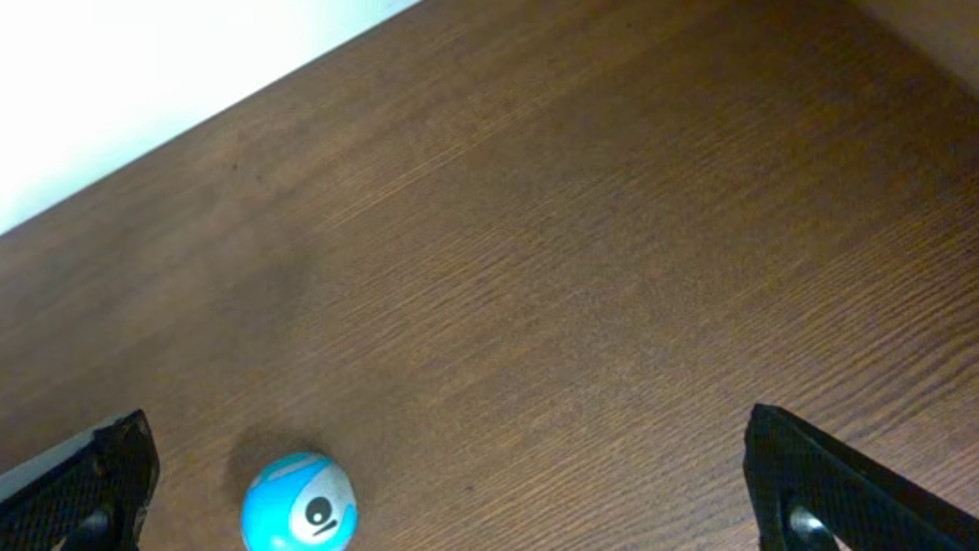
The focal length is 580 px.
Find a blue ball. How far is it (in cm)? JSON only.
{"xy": [302, 516], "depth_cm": 28.1}
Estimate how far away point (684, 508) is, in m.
0.302
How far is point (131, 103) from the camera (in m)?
0.425
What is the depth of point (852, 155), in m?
0.364
